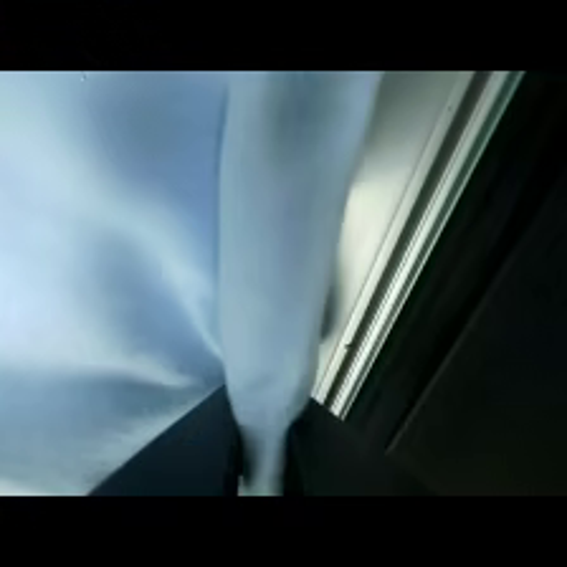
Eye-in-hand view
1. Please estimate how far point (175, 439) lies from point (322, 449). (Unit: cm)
About 2.8 cm
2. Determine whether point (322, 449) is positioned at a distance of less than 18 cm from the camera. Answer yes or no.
Yes
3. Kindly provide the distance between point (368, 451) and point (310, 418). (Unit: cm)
About 2.2 cm
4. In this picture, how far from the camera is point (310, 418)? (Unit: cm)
About 12.4 cm
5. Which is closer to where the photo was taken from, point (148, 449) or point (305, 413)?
Point (148, 449)
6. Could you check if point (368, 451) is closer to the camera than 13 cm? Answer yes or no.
Yes
